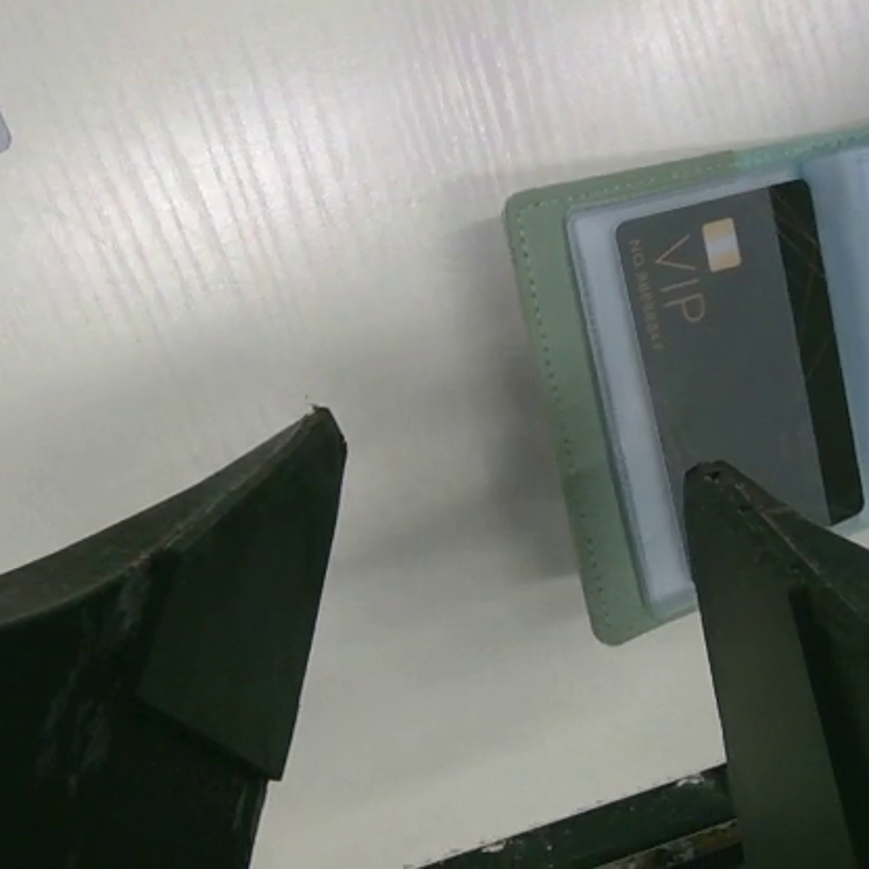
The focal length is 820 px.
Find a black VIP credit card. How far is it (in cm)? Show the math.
Position in the image: (725, 274)
Edges: (649, 383), (836, 348)
Apparent size = √((836 − 649)² + (383 − 348)²) = 190 px
True size ≈ 4.7 cm
Distance from the camera = focal length × true size / apparent size = 820 × 4.7 / 190 = 20.3 cm
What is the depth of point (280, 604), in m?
0.119
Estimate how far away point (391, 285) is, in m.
0.195
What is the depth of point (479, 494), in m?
0.207
